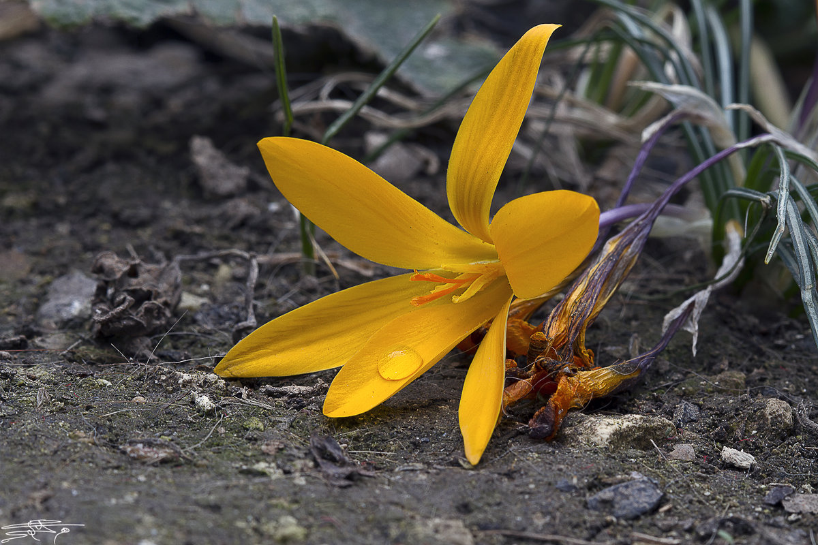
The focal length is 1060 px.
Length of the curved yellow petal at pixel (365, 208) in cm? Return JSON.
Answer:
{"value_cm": 3.9}
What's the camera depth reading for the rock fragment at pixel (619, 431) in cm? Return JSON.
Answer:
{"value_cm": 15.2}
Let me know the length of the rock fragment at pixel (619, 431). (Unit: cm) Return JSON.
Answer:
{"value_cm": 1.7}
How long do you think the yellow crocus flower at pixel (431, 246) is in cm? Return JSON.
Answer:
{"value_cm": 6.8}
